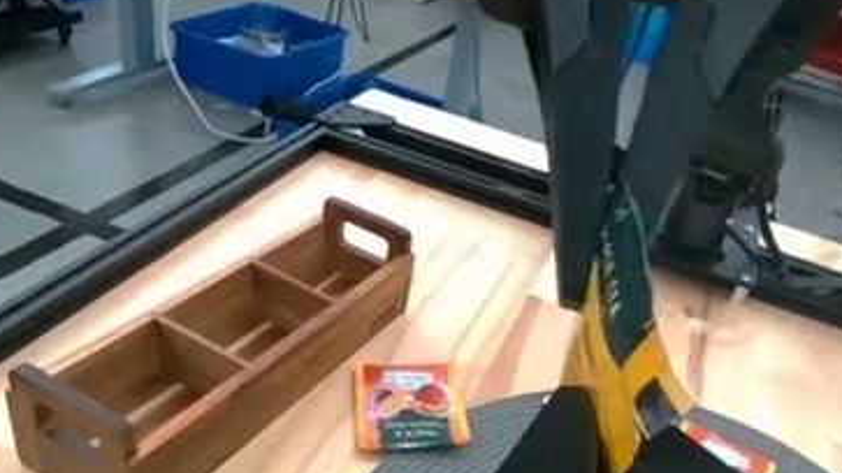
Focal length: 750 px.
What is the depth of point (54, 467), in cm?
35.9
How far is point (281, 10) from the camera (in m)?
3.112
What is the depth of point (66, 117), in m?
2.421
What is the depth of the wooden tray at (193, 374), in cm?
43.4
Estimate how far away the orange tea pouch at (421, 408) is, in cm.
45.4
